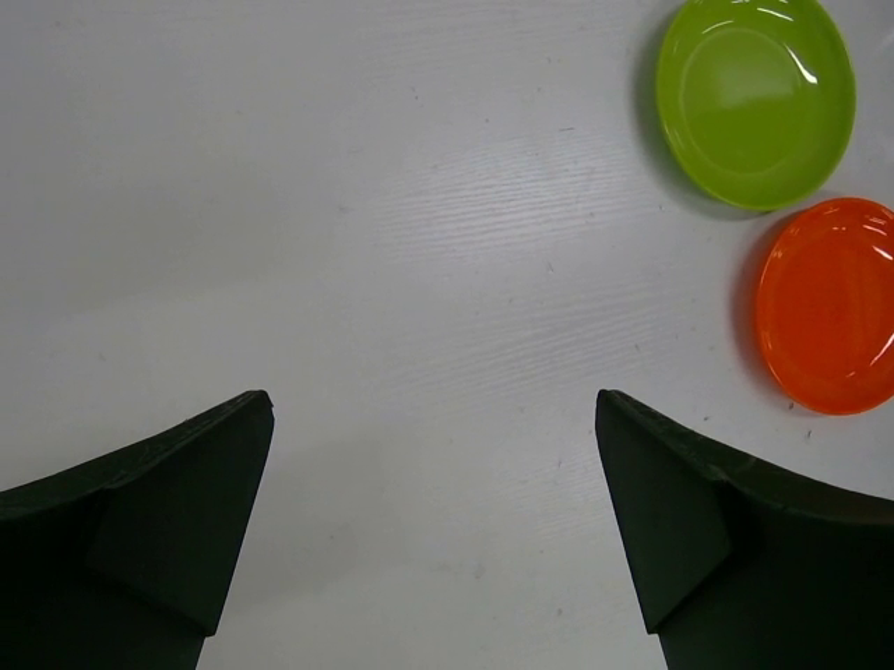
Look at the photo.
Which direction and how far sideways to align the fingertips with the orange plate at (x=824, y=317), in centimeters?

27.1 cm right

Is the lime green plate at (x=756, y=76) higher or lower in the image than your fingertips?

higher

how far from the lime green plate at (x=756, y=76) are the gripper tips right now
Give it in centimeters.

~35.8 cm

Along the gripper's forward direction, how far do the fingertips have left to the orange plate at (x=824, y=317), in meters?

~0.172 m

